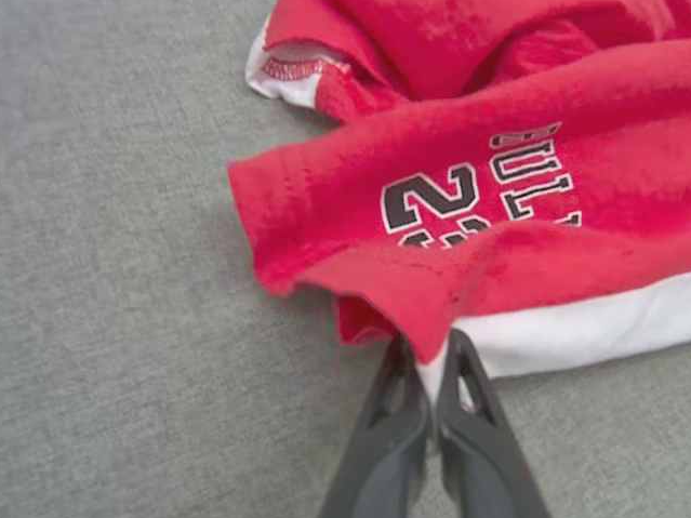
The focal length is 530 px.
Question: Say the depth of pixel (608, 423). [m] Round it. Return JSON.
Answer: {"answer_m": 0.15}

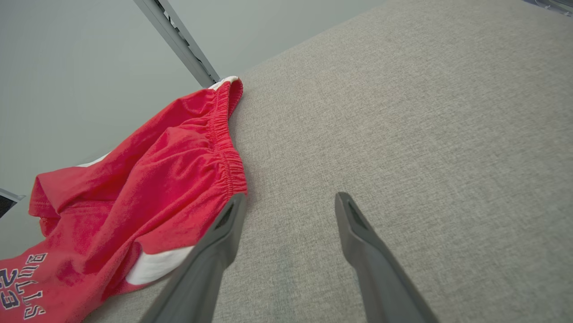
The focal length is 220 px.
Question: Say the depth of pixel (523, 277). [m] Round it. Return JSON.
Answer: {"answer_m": 0.09}

